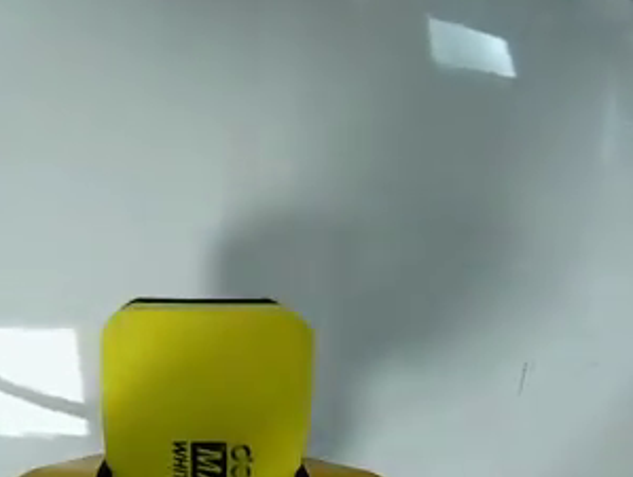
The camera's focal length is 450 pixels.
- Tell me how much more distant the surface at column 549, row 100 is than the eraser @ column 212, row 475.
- The surface at column 549, row 100 is 120mm farther back.
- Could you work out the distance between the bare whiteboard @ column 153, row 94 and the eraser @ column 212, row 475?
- Estimated: 142mm.
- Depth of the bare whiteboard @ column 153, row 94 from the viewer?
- 164mm from the camera.
